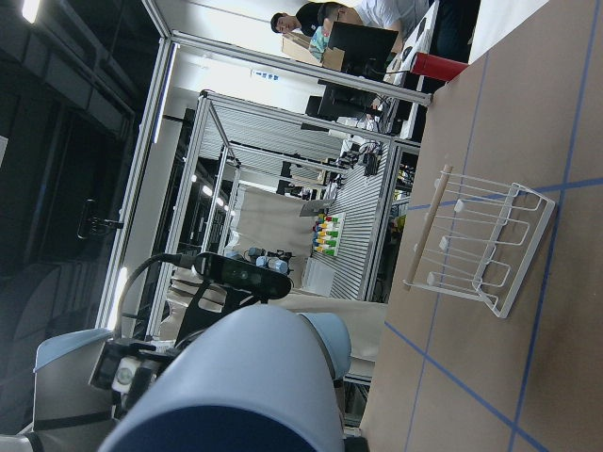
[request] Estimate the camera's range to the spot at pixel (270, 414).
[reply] 11.6cm
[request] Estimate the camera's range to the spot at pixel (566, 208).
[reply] 69.1cm
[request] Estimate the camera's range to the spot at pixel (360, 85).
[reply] 147.3cm
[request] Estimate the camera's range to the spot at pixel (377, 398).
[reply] 141.8cm
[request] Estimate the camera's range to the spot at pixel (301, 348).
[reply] 16.4cm
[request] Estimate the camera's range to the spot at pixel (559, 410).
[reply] 61.5cm
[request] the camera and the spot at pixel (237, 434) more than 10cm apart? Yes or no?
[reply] yes
